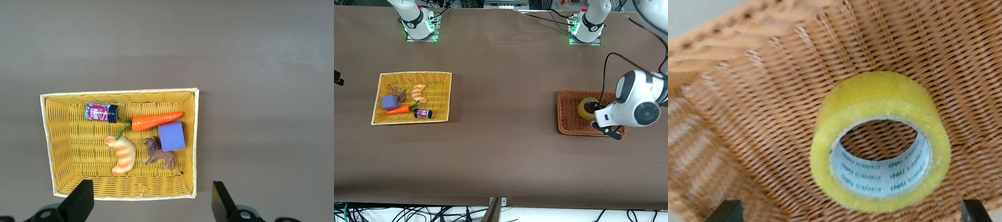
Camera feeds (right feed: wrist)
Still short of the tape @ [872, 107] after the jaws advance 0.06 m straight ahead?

yes

